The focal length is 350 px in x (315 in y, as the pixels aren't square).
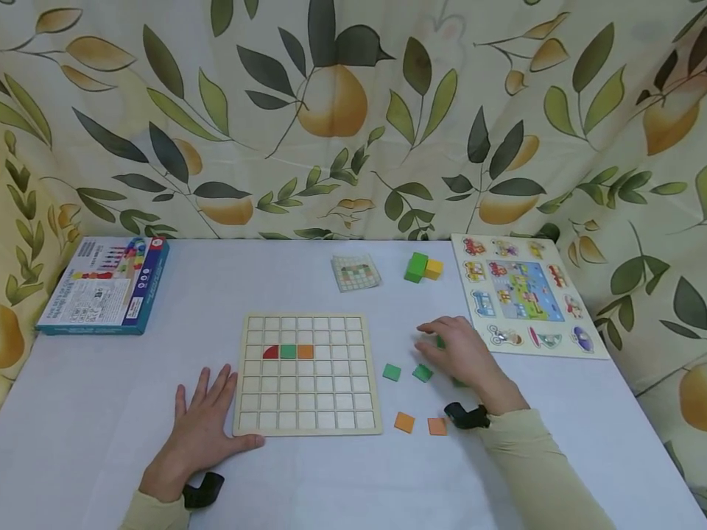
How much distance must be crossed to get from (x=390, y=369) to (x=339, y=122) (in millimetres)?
441

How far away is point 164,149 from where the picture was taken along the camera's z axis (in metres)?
0.524

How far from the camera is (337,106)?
1.654ft

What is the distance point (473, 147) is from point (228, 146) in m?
0.382

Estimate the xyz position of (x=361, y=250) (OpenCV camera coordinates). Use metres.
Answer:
(0.015, -0.034, 0.755)

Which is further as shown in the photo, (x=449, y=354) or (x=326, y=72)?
(x=449, y=354)

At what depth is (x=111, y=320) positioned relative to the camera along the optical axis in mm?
550

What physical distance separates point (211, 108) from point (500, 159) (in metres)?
0.484

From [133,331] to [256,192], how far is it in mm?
341

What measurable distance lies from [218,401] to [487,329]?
48.0 centimetres

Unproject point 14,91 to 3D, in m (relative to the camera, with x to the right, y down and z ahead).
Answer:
(-0.452, -0.258, 0.414)

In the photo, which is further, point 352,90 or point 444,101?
point 444,101

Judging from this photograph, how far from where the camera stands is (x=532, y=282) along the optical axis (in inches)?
29.98

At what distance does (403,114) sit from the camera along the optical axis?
0.536 m

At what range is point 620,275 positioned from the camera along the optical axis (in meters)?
0.693

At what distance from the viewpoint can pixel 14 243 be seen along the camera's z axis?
17.99 inches

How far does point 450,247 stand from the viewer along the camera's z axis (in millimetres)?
803

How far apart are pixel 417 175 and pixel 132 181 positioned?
49.8cm

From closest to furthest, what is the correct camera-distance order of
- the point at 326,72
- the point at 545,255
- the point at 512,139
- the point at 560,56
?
the point at 326,72 → the point at 560,56 → the point at 512,139 → the point at 545,255

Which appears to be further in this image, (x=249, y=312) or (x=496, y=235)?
(x=496, y=235)

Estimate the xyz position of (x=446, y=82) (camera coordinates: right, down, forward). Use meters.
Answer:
(0.125, -0.276, 0.504)

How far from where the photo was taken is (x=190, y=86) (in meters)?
0.435

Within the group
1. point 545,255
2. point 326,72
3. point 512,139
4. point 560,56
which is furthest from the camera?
point 545,255
